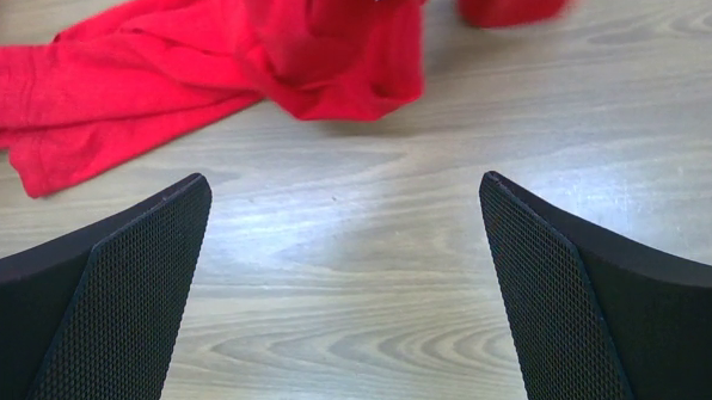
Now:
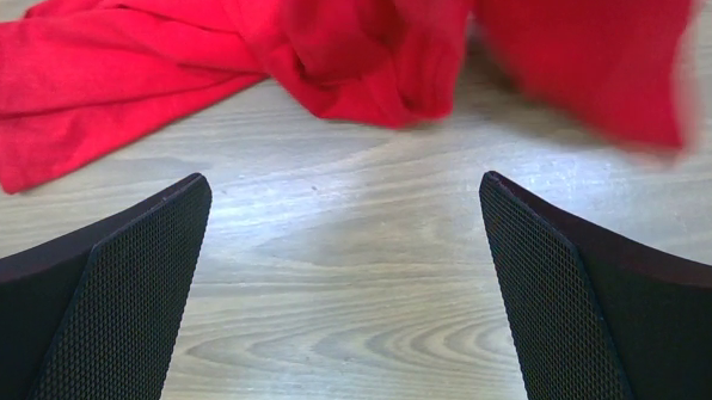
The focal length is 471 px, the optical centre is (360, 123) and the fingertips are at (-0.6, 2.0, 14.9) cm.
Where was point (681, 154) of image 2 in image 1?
[684, 172]
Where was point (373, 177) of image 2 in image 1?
[390, 189]
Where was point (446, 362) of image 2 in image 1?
[455, 366]
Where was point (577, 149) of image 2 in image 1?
[581, 166]
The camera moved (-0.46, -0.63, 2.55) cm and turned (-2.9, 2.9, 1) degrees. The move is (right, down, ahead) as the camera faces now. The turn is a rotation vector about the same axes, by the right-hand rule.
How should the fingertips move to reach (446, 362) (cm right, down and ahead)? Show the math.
Match in image 1: (455, 366)
Lens distortion: small
With the camera's turn undone = (455, 366) rotated by (2.9, -2.9, -1) degrees = (432, 333)
Disparity in y = 333 - 362 = -29 px
Pixels from centre = 333 - 123 = 210 px
Depth = (focal length * move down - pixels from centre * move ahead) / disparity = (471 * (-0.63) - 210 * 2.55) / (-29) = (-296.73 - 535.5) / (-29) = -832.23 / (-29) = 28.7 cm
Right of the camera ≈ 5.3 cm
Down from the camera ≈ 14.8 cm
From the fingertips = (right, down, depth) - fingertips = (5.3, 14.8, 28.7) - (-0.6, 2.0, 14.9) = (5.9, 12.8, 13.8) cm
If I closed now, would that point be between the fingertips? no
